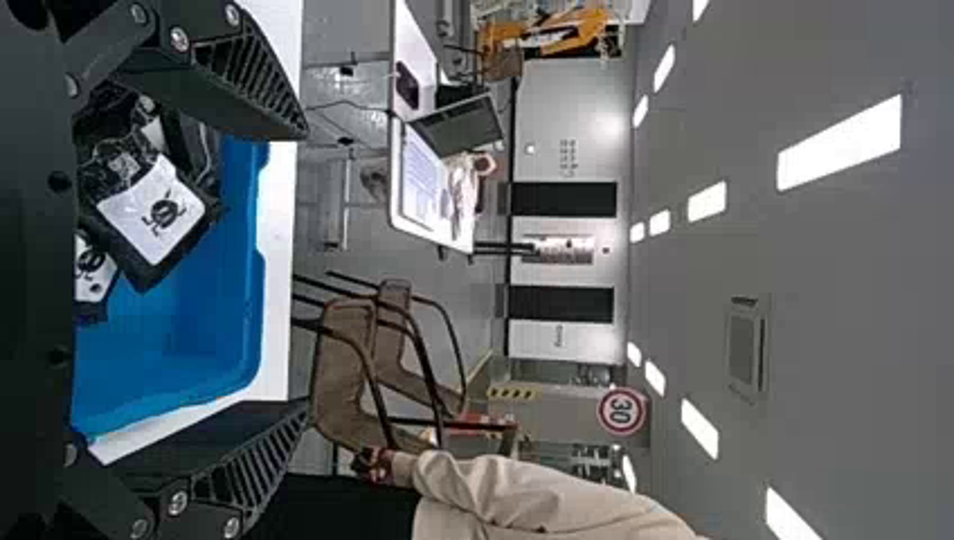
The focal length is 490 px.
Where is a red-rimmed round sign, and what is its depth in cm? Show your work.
Position in the image: (622, 412)
Edges: (611, 433), (633, 389)
Apparent size = √((633 − 611)² + (433 − 389)²) = 49 px
True size ≈ 49.1 cm
Depth = focal length × true size / apparent size = 490 × 49.1 / 49 = 491.0 cm
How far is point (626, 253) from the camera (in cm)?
828.5
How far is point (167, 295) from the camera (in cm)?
43.5
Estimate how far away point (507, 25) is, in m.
6.246
